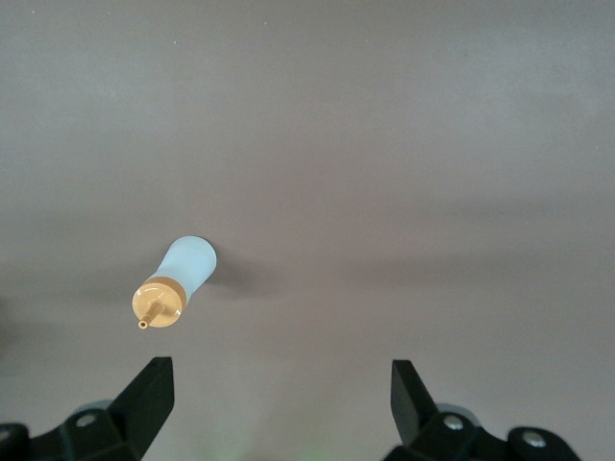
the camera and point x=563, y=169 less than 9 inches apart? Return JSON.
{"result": false}
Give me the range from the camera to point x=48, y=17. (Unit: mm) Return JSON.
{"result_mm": 462}
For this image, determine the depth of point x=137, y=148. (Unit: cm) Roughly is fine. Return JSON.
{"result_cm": 50}
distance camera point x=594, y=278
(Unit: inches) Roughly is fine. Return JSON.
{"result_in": 22}
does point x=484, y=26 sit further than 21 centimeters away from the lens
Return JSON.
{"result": true}
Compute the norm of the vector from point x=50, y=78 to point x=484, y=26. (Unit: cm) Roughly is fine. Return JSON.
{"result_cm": 57}
